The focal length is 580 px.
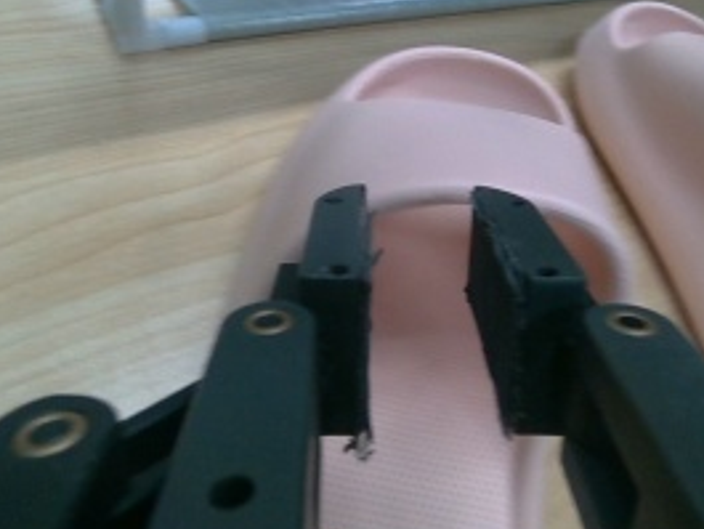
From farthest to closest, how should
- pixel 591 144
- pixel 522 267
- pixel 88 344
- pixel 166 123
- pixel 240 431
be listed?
pixel 591 144, pixel 166 123, pixel 88 344, pixel 522 267, pixel 240 431

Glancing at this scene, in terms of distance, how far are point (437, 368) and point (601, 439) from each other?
10.4 cm

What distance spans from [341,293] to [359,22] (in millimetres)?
230

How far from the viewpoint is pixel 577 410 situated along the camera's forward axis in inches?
3.13

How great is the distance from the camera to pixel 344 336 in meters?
0.08

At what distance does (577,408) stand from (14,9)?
253mm

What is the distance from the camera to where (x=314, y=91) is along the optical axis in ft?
0.80

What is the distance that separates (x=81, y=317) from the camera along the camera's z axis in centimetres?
17.3

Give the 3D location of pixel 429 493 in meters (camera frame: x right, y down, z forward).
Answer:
(0.021, 0.062, 0.158)

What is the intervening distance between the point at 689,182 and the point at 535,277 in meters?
0.18

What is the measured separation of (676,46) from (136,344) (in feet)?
0.79

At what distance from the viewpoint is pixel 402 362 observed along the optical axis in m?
0.18

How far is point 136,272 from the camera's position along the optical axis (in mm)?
184

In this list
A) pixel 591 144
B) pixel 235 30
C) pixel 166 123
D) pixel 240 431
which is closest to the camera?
pixel 240 431

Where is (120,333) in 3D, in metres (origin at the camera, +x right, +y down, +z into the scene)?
(-0.068, 0.020, 0.173)

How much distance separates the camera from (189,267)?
18.9cm

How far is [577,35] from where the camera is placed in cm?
32.1

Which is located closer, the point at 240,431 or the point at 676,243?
the point at 240,431

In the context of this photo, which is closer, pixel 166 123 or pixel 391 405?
pixel 391 405

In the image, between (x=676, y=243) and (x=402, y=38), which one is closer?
(x=676, y=243)

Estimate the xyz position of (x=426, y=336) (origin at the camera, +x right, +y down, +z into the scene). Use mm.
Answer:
(24, 23, 182)

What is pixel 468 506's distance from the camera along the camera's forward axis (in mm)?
158

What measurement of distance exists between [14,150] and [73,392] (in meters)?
0.09
